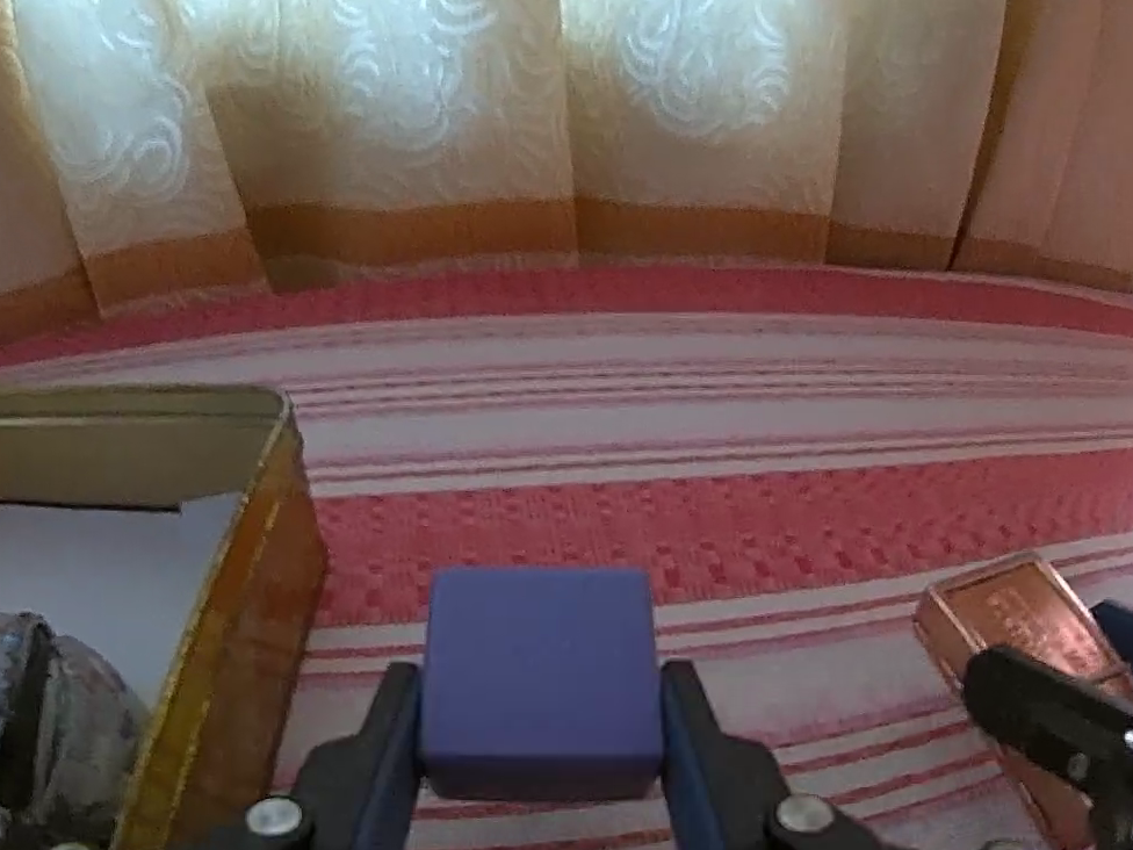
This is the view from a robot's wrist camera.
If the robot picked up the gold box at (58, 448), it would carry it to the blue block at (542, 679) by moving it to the right in the frame.
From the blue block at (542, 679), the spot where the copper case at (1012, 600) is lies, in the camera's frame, 11 cm to the right, 0 cm up and 3 cm forward.
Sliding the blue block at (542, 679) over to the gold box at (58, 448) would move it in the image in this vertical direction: up.
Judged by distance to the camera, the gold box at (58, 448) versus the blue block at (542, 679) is farther.
